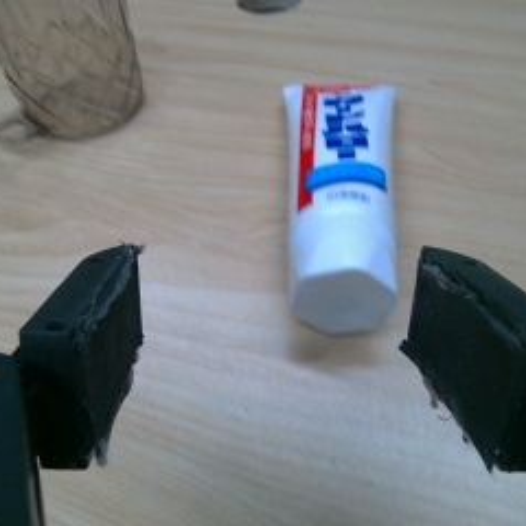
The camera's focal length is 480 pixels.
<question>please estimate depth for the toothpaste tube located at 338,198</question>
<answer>7 in</answer>
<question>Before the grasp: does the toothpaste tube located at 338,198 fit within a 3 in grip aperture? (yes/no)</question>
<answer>yes</answer>
